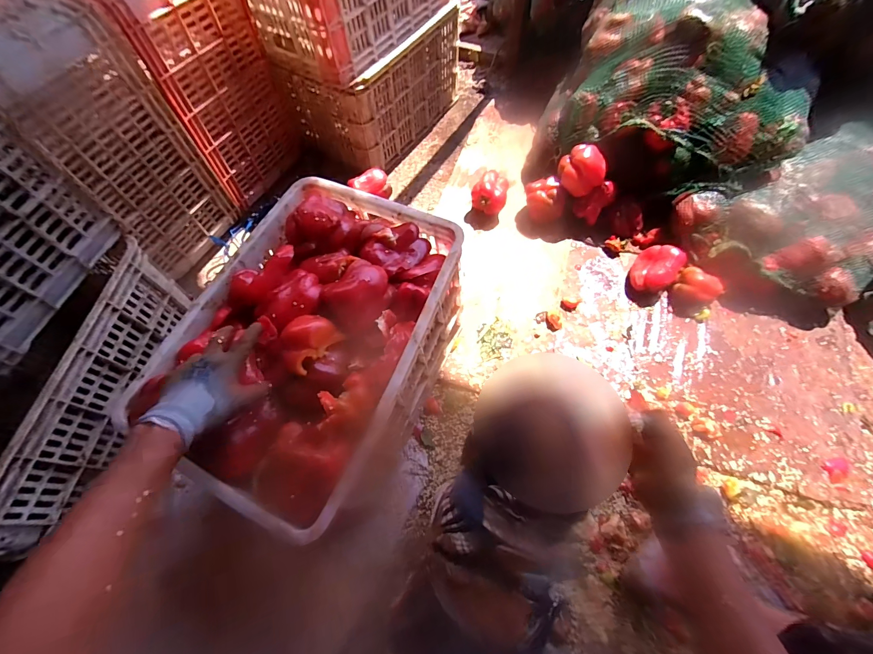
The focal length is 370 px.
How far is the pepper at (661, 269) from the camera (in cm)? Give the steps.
Edge pixels: (631, 266), (685, 266)
True span ≈ 13.2 cm
Apparent span = 685 - 631 = 54 px
Depth = focal length * true span / apparent span = 370 * 13.2 / 54 = 90.4 cm
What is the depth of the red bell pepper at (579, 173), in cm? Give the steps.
Edge pixels: (560, 184), (603, 155)
True span ≈ 12.7 cm
Apparent span = sqrt((603 - 560)^2 + (184 - 155)^2) = 52 px
Depth = focal length * true span / apparent span = 370 * 12.7 / 52 = 90.4 cm
